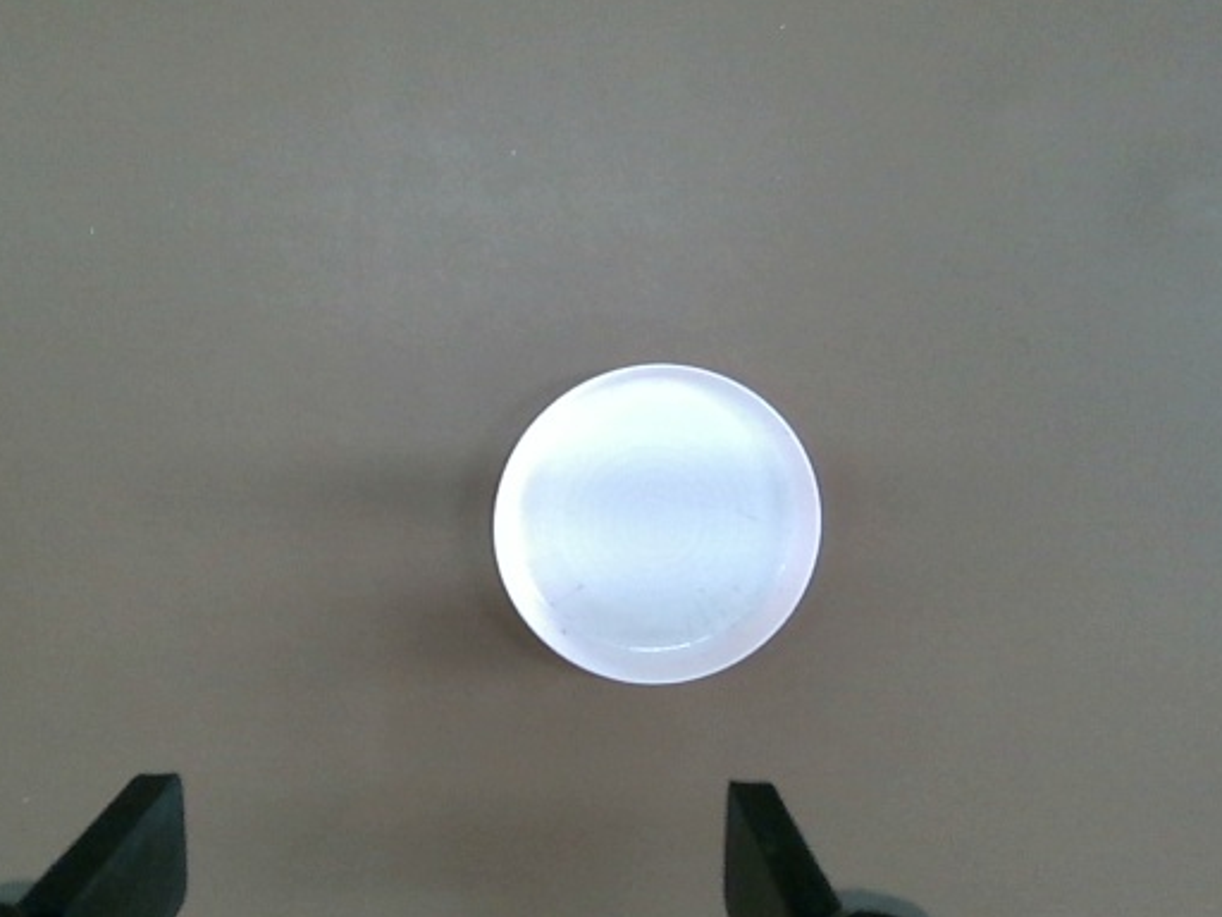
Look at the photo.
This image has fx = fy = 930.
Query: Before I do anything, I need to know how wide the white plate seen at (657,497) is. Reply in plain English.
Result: My estimate is 18.4 cm.
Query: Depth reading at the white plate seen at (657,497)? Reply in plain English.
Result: The camera is 53.8 cm from the white plate seen at (657,497).
